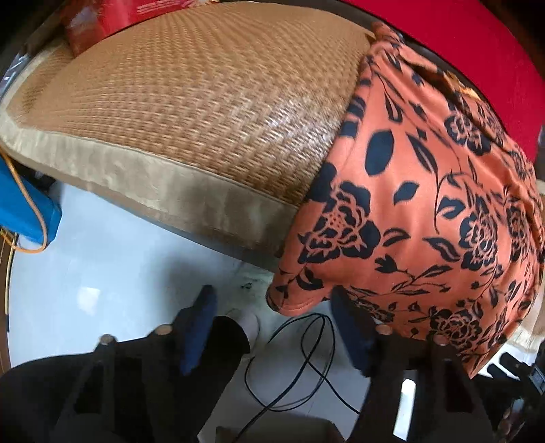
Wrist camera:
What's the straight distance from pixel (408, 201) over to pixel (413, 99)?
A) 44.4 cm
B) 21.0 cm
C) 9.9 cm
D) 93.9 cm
C
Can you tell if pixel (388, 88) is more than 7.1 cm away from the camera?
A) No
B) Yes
B
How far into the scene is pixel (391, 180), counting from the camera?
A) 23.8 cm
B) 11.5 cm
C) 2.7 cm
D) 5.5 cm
B
